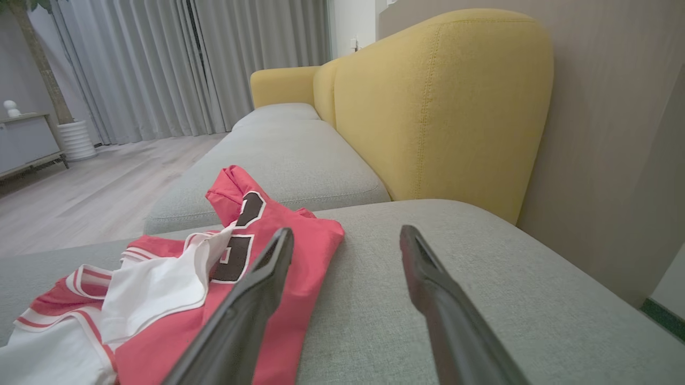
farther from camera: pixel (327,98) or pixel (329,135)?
pixel (327,98)
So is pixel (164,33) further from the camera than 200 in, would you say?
nope
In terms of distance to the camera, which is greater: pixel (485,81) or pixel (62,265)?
pixel (485,81)
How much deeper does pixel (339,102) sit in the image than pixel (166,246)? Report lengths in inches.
approximately 42.0 in
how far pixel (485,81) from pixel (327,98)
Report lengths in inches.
approximately 51.2 in
